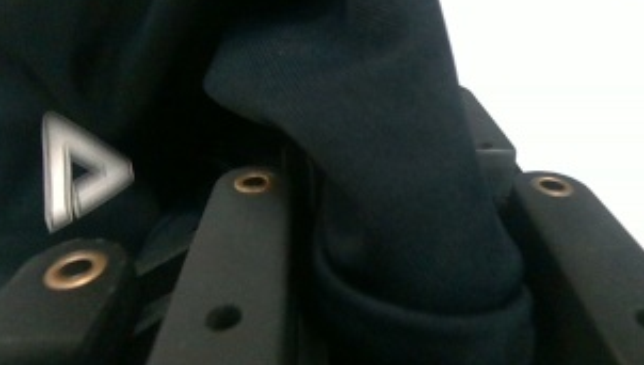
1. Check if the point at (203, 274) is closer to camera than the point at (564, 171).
Yes.
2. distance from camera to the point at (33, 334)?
Depth: 5.5 centimetres.
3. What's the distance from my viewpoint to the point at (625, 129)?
Roughly 30.1 centimetres from the viewpoint.
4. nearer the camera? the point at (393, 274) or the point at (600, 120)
The point at (393, 274), it seems.
